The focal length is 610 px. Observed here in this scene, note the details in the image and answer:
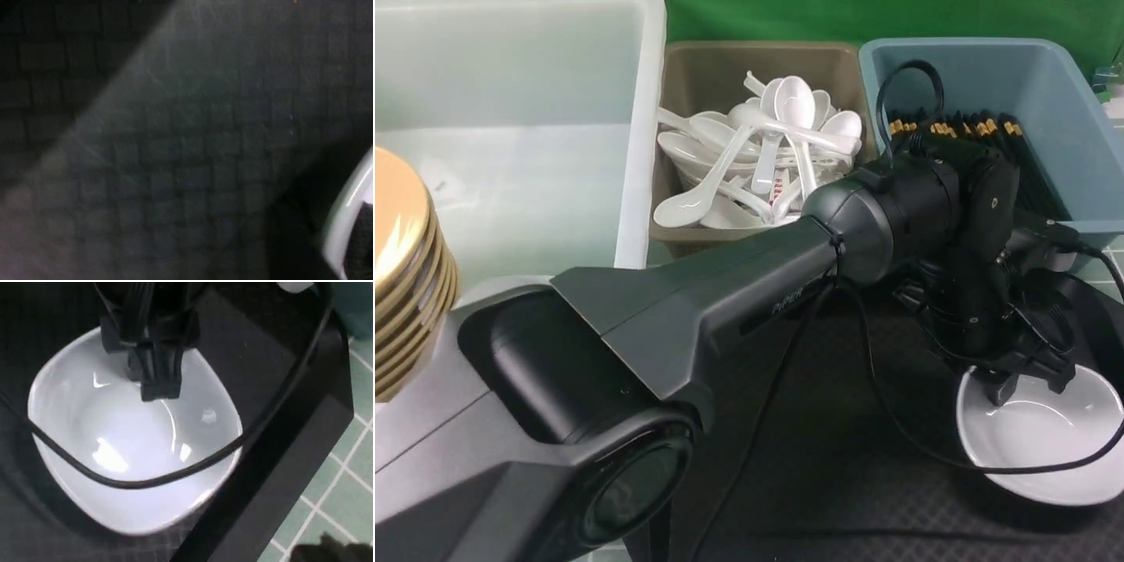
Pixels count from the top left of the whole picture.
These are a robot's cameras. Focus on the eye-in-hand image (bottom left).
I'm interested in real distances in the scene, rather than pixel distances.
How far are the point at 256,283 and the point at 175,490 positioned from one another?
0.543 ft

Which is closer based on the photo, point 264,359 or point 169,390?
point 169,390

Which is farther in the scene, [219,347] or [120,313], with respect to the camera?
[219,347]

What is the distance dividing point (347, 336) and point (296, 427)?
9.1cm

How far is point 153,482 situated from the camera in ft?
1.262

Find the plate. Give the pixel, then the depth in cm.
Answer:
[129, 447], 39.5 cm

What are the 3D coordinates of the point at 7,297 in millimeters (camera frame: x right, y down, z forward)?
(-119, -83, 398)

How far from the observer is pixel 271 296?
1.493 feet

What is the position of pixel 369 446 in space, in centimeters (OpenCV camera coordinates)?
(13.2, 1.8, 46.9)

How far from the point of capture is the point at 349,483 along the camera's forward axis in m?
0.457

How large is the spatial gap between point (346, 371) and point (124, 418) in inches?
6.85

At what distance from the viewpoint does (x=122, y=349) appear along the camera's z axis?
326mm

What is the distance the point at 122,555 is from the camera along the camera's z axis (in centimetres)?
38.8

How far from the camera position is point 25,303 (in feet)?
1.316

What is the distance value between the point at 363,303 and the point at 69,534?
24.9 cm

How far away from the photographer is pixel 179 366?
1.105ft

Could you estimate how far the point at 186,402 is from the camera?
0.404 meters
